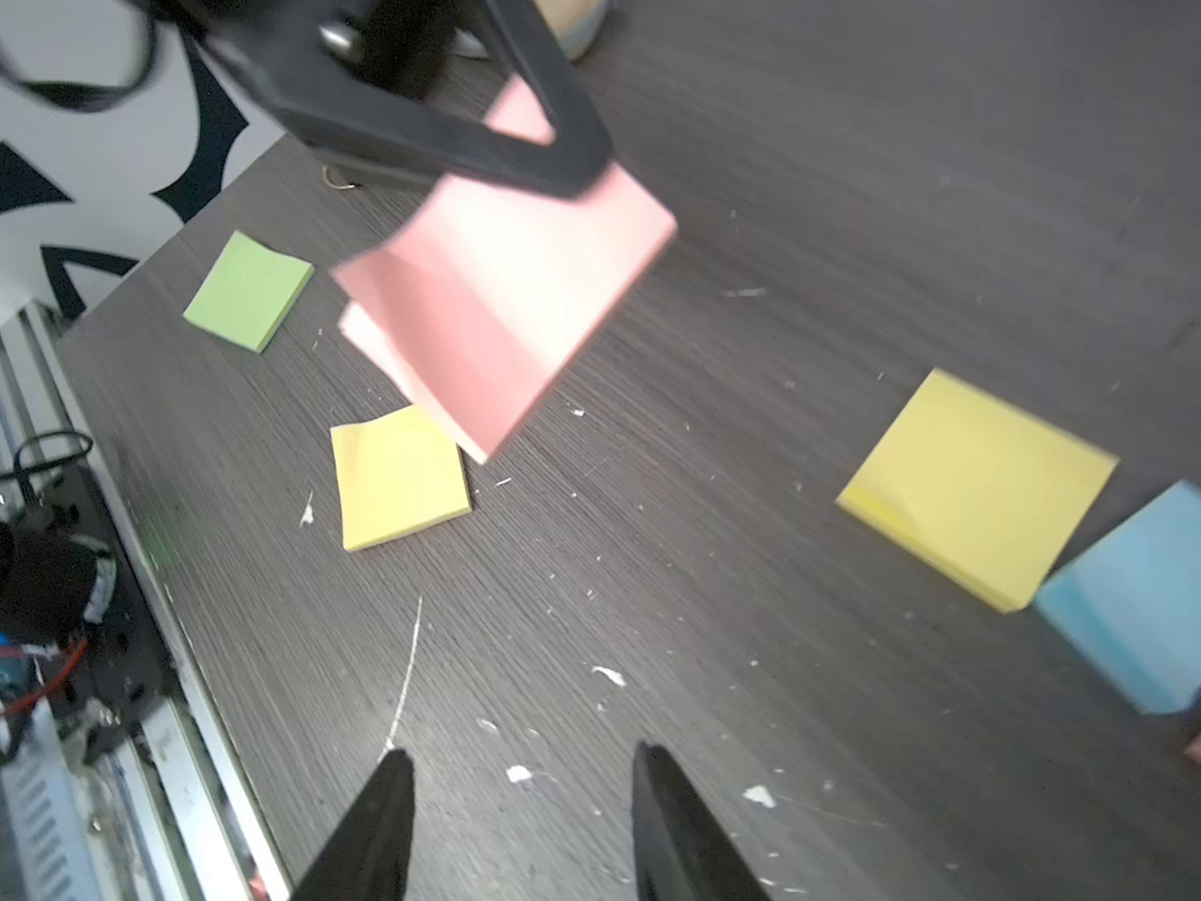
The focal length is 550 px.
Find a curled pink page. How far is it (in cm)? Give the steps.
Location: (499, 280)
Endpoints: (427, 199), (581, 347)
Size in pixels = sqrt((581 - 427)^2 + (347 - 199)^2) = 214 px
Real size: about 5.2 cm
Depth = focal length * real size / size in pixels = 550 * 5.2 / 214 = 13.4 cm
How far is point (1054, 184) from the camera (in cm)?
29.1
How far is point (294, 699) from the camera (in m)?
0.302
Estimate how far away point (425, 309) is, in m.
0.134
